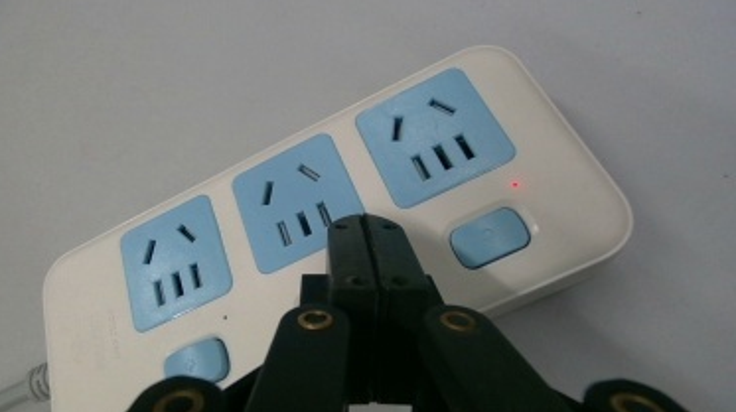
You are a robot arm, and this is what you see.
Query: Would you mind estimating how wide the blue button is?
Result: 0.4 in
Query: What's your best estimate of how long the blue button is?
Result: 0.7 in
Query: Between the small red light at (515, 186) and the blue button at (490, 237), how far is it?
Result: 0.6 in
